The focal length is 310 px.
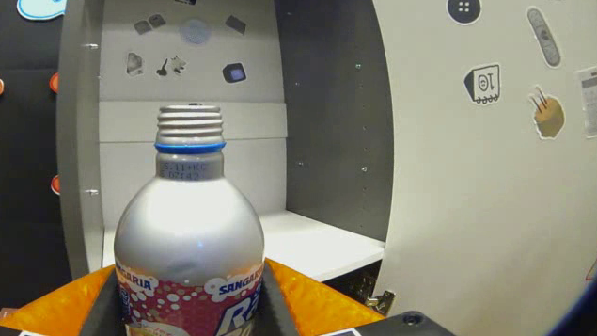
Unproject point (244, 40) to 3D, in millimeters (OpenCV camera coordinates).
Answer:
(-89, -269, 513)

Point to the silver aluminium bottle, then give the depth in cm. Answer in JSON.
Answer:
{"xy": [190, 257], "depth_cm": 9.2}

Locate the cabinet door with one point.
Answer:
(491, 97)

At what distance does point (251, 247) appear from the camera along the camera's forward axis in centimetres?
10.9

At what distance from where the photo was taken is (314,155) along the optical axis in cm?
51.7

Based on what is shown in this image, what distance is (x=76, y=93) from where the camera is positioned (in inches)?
6.29

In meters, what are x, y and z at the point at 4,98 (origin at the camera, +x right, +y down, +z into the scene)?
(-0.562, -0.140, 0.359)

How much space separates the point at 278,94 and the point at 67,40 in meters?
0.436

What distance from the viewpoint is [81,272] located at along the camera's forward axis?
17.7 cm

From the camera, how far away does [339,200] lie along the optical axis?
47.8 cm

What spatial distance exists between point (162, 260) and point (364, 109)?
0.375 meters

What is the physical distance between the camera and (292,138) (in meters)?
0.563

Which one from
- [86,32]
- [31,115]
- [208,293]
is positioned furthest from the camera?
[31,115]

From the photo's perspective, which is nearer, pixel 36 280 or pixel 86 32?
pixel 86 32

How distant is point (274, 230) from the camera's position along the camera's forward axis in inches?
19.02

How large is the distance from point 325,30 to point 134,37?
0.324m

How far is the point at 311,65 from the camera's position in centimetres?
49.2

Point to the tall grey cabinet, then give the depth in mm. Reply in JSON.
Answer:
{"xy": [190, 69], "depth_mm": 460}

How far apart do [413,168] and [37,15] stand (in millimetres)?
763
